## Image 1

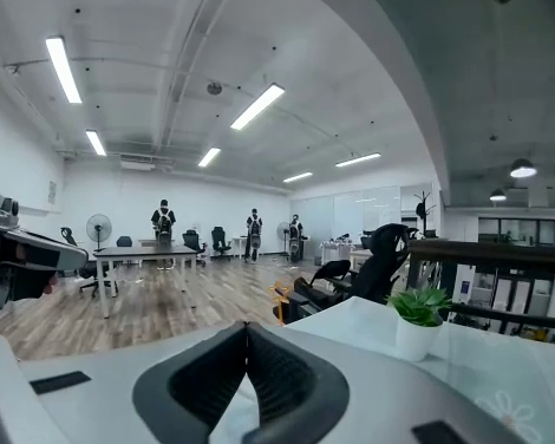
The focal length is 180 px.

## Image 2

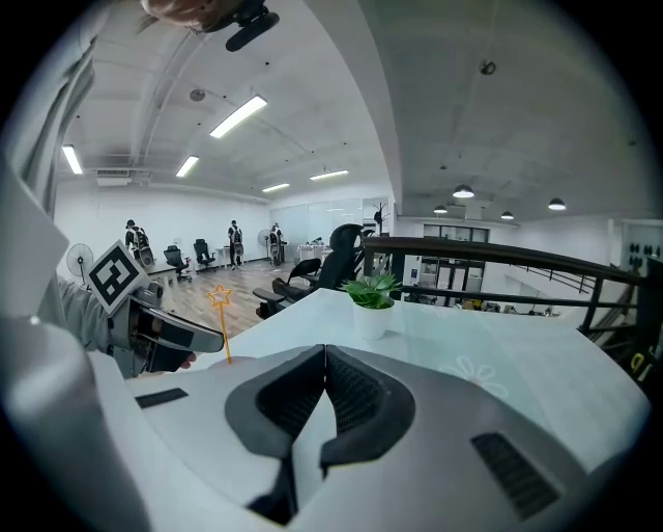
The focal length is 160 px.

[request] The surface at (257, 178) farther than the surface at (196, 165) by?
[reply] 182 centimetres.
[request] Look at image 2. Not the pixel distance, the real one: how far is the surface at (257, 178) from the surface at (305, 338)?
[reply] 664 centimetres.
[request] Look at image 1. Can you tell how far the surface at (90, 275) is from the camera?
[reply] 176 centimetres.
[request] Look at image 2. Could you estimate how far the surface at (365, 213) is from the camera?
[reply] 503 centimetres.
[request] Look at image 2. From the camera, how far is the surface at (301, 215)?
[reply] 549 centimetres.
